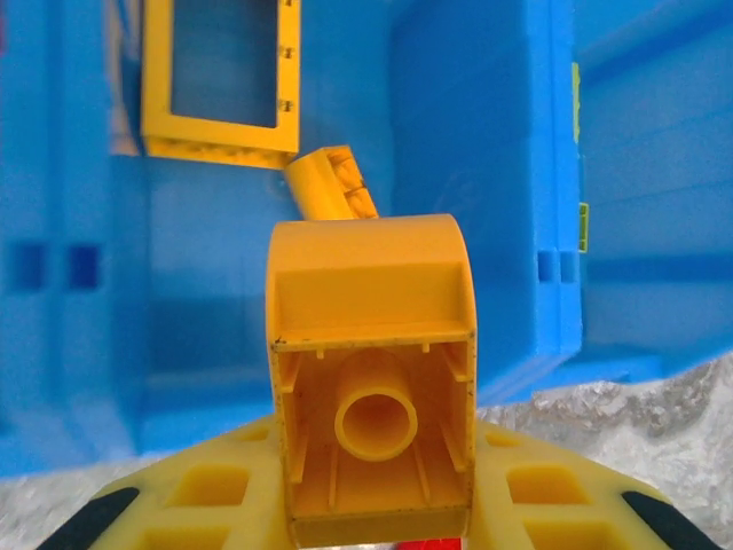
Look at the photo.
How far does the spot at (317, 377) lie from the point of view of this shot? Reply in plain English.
About 79 mm.
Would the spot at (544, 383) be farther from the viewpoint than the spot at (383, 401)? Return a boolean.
true
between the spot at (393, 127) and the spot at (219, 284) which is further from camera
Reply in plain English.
Farther: the spot at (393, 127)
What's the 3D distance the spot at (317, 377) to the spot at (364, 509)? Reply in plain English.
Estimated: 23 mm.
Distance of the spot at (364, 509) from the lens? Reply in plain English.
Roughly 72 mm.
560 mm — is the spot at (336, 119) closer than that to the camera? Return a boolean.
true
